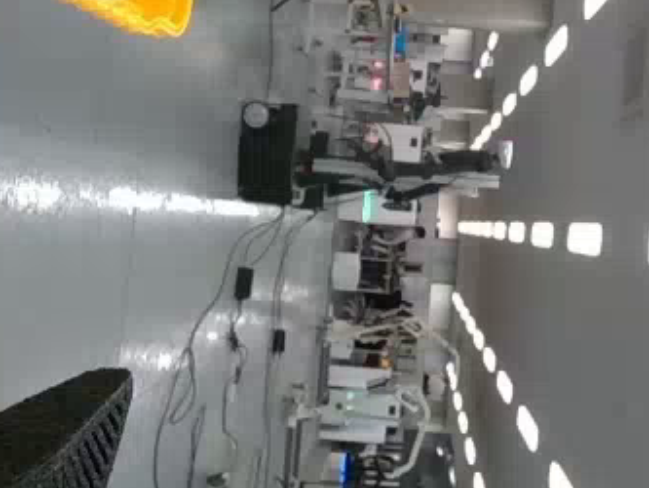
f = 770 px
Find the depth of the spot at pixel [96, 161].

8.7 feet.

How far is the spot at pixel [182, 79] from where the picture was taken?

11.2 feet.

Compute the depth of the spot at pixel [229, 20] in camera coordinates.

13.3 feet.

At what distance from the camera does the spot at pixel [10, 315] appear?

7.3 feet.

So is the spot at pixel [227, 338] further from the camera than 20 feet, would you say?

No.

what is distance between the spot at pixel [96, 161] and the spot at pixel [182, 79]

2.9 feet.

